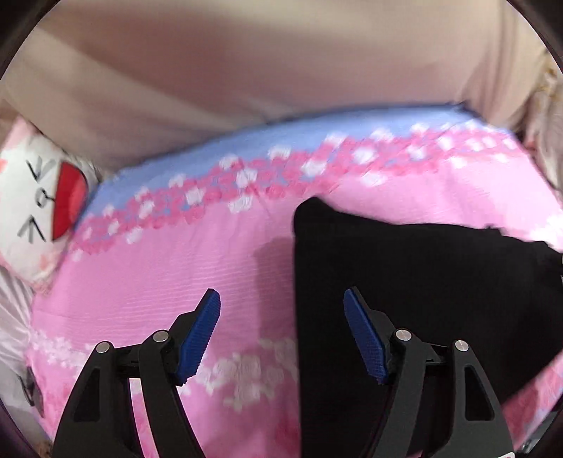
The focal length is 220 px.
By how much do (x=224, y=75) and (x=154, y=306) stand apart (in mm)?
341

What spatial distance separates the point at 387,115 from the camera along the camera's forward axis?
371 mm

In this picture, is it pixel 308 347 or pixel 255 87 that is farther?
pixel 255 87

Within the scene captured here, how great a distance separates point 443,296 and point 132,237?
0.44m

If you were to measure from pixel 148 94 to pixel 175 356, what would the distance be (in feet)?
1.27

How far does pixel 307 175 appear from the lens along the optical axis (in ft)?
1.03

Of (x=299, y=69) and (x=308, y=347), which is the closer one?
(x=308, y=347)

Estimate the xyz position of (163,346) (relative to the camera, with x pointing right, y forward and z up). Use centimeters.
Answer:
(-4.5, 6.5, -4.1)

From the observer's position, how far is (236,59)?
225 millimetres

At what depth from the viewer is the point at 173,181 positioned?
364mm

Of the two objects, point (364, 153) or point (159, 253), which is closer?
point (159, 253)

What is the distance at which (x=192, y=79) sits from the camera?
25.2 cm

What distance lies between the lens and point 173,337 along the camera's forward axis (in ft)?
0.24

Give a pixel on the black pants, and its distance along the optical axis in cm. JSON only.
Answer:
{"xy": [422, 282], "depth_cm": 17.5}

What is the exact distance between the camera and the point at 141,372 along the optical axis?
0.05 metres

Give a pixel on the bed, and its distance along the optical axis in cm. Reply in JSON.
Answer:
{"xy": [148, 289], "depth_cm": 24.6}

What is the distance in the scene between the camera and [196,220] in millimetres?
300

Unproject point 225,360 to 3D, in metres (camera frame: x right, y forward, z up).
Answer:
(-0.058, 0.188, -0.125)

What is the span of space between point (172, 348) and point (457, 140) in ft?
1.78
